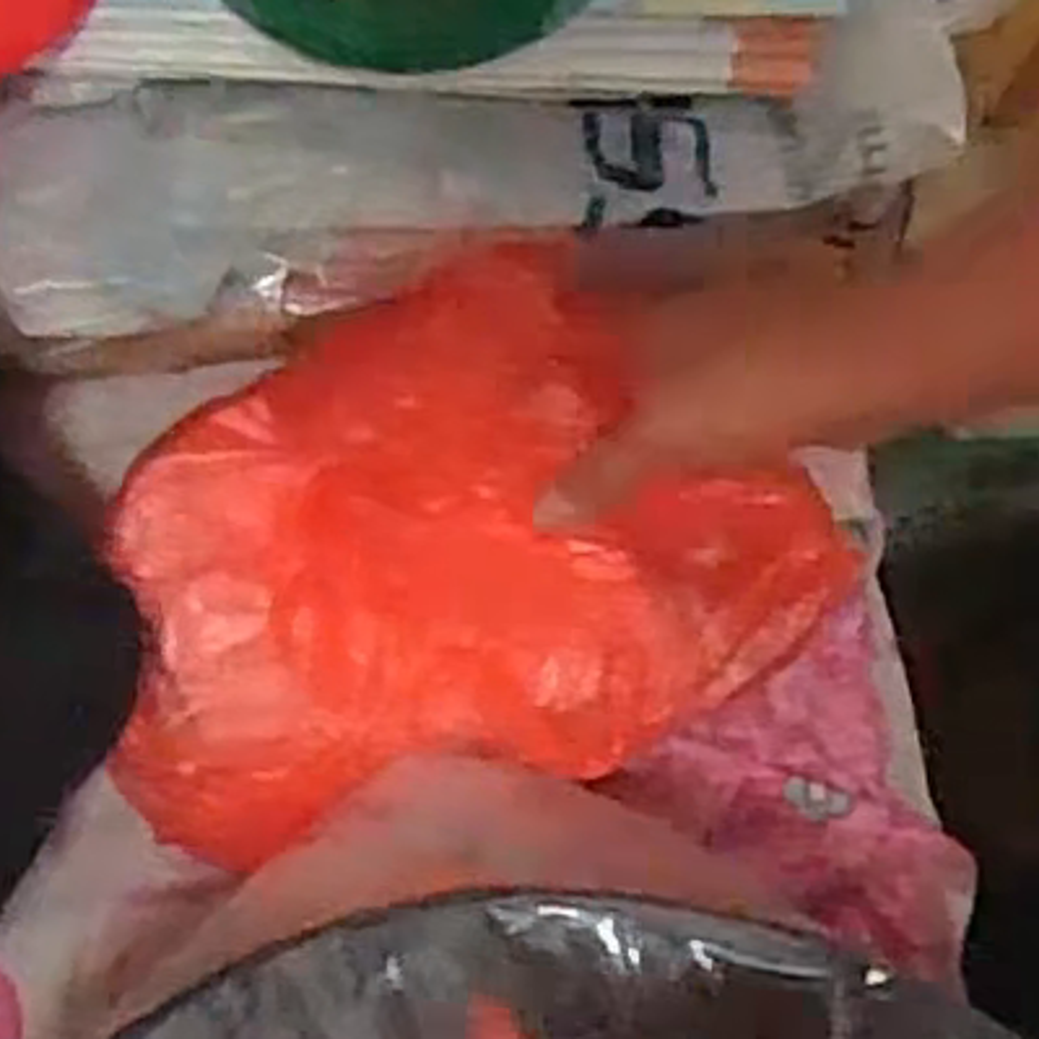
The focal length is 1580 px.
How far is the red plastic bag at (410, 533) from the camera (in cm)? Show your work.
Endpoints: (176, 847), (795, 465)
True size ≈ 25.2 cm
Apparent size = √((795 - 176)² + (847 - 465)²) = 727 px
Depth = focal length × true size / apparent size = 1580 × 25.2 / 727 = 54.8 cm
